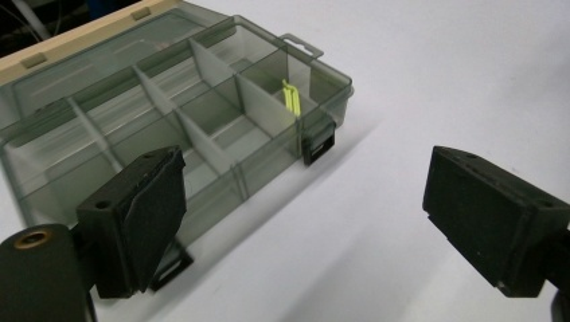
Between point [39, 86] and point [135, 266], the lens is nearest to point [135, 266].
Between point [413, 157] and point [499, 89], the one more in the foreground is point [413, 157].
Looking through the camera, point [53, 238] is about 0.062m away.
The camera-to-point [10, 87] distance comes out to 0.262m.
